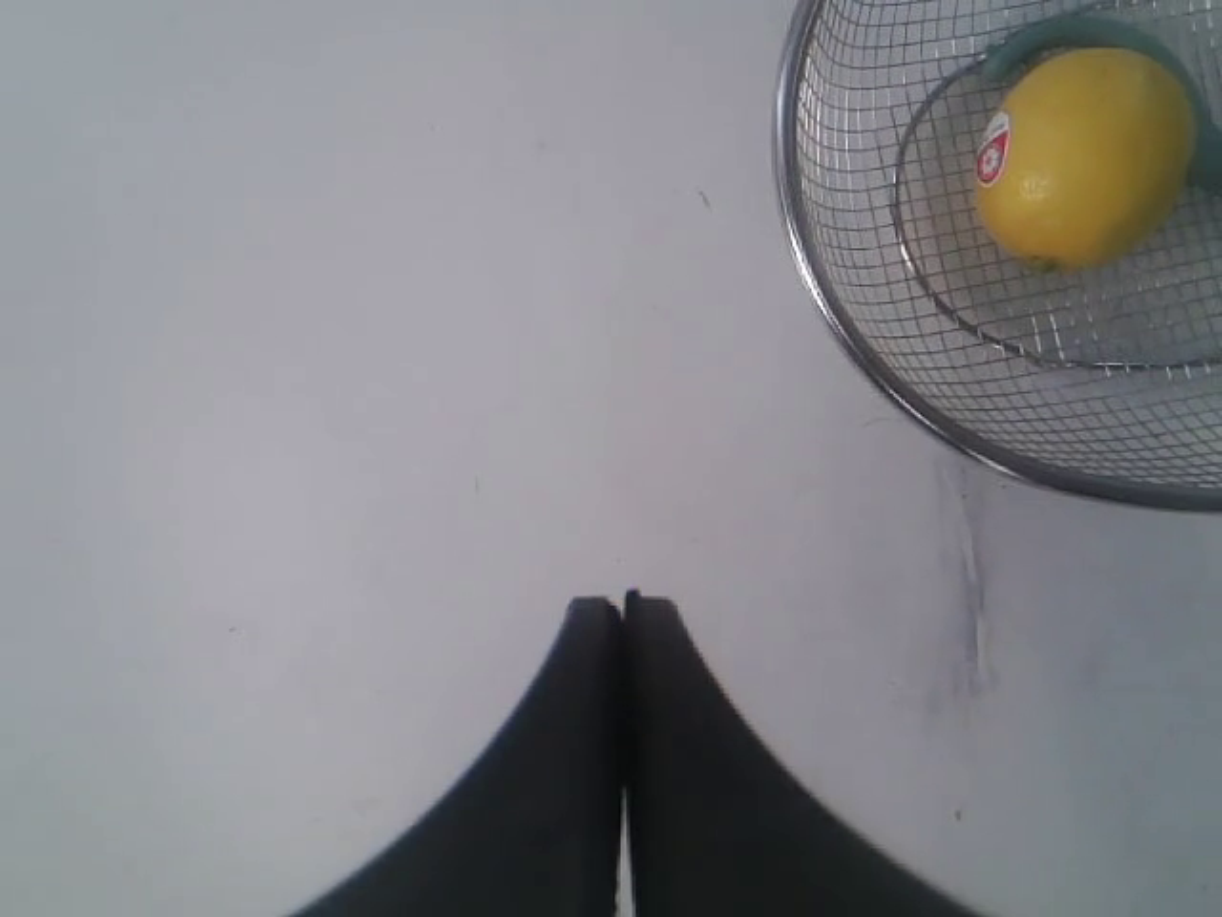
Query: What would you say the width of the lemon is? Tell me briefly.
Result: Just about 2.1 inches.
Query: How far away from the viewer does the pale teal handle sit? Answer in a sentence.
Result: The camera is 12.0 inches from the pale teal handle.
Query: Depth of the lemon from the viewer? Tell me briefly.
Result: Roughly 10.1 inches.
